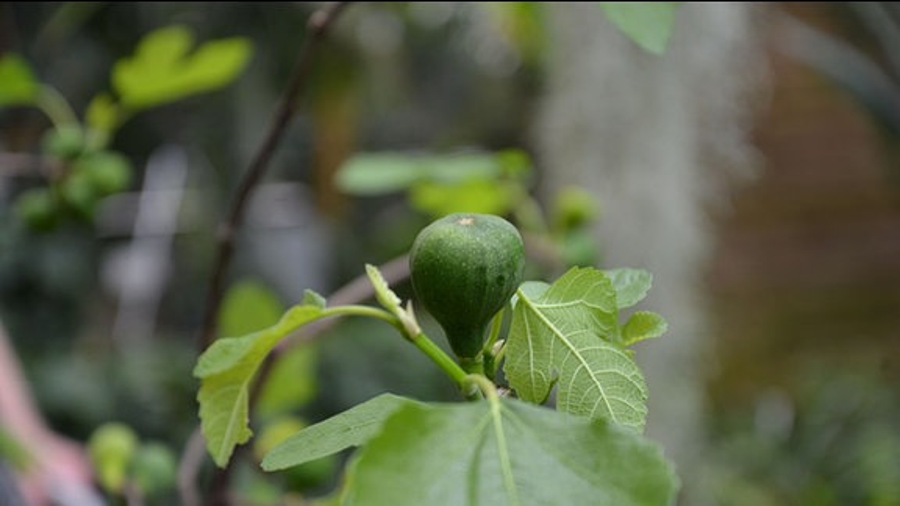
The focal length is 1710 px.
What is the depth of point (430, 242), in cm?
49.2
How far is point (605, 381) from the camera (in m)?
0.491
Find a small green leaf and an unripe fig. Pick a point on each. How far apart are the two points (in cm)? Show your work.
Small green leaf: at (575, 350), depth ≈ 49.5 cm
Unripe fig: at (466, 274), depth ≈ 48.8 cm
Difference in the image plane ≈ 3.9 cm
Depth difference = 49.5 - 48.8 = 0.7 cm
Straight-line distance = √(difference in the image plane² + depth difference²) = √(3.9² + 0.7²) = 4.0 cm
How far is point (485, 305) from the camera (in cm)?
49.9
